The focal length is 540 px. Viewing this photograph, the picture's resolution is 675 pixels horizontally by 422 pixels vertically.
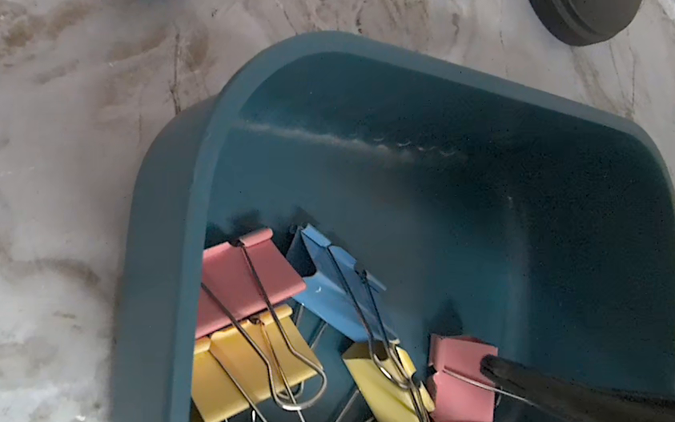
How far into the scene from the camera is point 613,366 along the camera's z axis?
290mm

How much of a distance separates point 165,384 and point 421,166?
0.597 ft

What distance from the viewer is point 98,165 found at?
0.553 feet

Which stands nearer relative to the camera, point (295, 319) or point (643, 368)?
point (295, 319)

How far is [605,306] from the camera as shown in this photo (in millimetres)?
293

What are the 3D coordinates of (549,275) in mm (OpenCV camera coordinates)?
(92, 27, 307)

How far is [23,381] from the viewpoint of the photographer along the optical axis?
15.4cm

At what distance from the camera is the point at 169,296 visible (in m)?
0.13

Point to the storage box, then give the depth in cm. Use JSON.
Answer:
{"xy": [480, 174], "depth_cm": 30.3}

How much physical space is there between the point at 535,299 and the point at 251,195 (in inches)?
6.44

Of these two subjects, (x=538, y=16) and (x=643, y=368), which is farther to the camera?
(x=538, y=16)

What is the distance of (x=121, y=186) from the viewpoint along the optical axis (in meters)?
0.17

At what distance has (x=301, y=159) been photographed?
22.7cm

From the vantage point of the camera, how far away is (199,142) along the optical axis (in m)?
0.13

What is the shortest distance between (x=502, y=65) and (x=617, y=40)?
125 mm

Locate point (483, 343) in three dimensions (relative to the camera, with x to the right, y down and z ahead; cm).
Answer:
(5.9, 5.6, 28.9)

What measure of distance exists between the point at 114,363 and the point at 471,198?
0.20 meters

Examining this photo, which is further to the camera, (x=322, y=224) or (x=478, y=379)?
(x=478, y=379)
